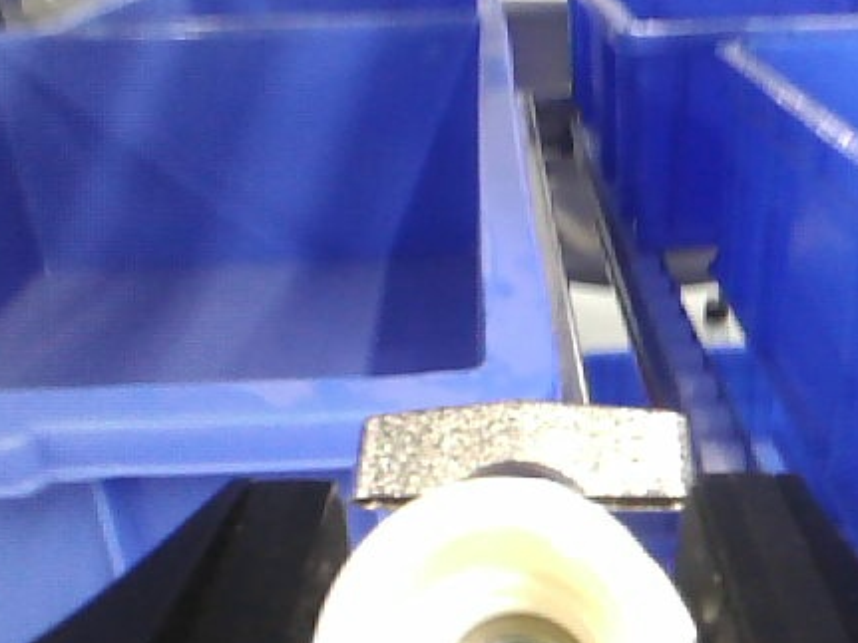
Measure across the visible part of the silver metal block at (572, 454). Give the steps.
Actual span ≈ 3.6 cm
Edges: (359, 454), (689, 454)
Span in pixels = 689 − 359 = 330 px
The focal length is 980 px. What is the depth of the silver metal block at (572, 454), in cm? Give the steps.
Depth = focal length × actual span ÷ span in pixels = 980 × 3.6 ÷ 330 = 10.7 cm
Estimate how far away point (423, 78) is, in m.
0.643
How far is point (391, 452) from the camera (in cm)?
10.7
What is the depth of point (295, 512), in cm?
9.9
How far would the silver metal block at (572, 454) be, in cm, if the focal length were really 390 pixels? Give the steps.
Depth = focal length × actual span ÷ span in pixels = 390 × 3.6 ÷ 330 = 4.3 cm
